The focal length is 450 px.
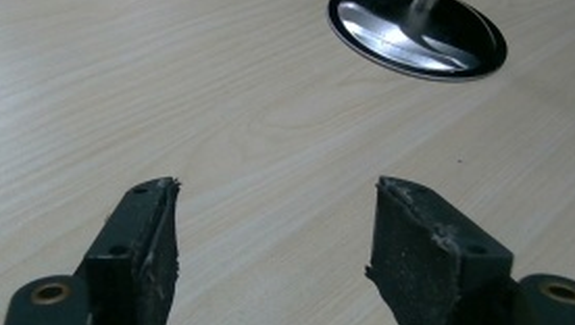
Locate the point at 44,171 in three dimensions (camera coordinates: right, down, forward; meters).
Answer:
(-0.129, 0.005, 0.227)

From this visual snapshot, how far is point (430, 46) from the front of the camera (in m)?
0.36

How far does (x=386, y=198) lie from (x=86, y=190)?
0.18 m

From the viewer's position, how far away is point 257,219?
23.4cm

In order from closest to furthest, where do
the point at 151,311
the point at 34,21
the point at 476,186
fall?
the point at 151,311
the point at 476,186
the point at 34,21

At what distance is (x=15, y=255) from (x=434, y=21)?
34.4 cm

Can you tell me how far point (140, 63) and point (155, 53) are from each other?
0.01 m

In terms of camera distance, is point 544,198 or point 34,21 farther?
point 34,21

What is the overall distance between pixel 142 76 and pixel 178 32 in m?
0.06

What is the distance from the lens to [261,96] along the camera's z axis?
0.30m

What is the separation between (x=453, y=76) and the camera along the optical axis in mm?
352

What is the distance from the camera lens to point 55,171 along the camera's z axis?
0.23 meters

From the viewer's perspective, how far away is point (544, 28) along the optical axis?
43.9 centimetres

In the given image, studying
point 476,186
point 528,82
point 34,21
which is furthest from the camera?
point 528,82

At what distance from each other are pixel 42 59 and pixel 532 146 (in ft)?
1.09

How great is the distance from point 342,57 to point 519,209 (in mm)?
161

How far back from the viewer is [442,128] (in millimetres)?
315

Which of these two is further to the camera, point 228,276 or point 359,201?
point 359,201

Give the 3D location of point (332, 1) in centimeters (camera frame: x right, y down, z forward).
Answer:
(3.6, -13.6, 39.3)

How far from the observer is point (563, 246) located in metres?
0.26

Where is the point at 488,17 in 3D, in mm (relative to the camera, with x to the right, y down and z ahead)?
(171, -124, 412)

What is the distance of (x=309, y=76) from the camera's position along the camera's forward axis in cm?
32.8

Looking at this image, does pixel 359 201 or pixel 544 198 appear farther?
pixel 544 198
